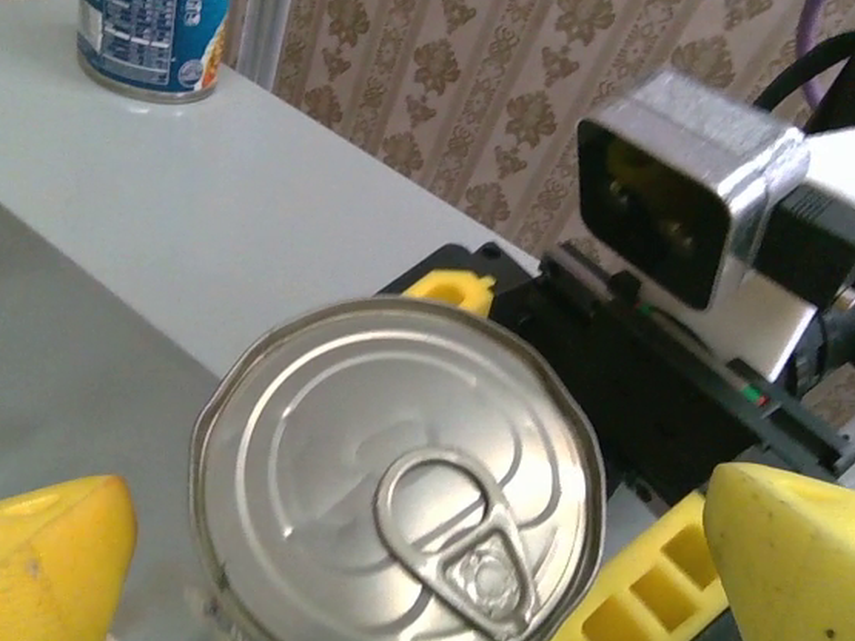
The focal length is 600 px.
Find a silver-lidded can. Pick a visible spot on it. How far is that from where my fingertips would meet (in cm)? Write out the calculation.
Where the fingertips would meet: pixel (418, 499), depth ≈ 9.4 cm
Silver-lidded can: pixel (396, 475), depth ≈ 10.6 cm
Forward = object depth - fingertip depth = 10.6 - 9.4 = 1.2 cm
Right of the fingertips ≈ -0.4 cm
Down from the fingertips ≈ 0.0 cm
Total distance = √(forward² + right² + down²) = √(1.2² + (-0.4)² + 0.0²) = 1.3 cm
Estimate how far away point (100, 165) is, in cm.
30.4
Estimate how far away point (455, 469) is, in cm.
11.0
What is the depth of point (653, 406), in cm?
16.2
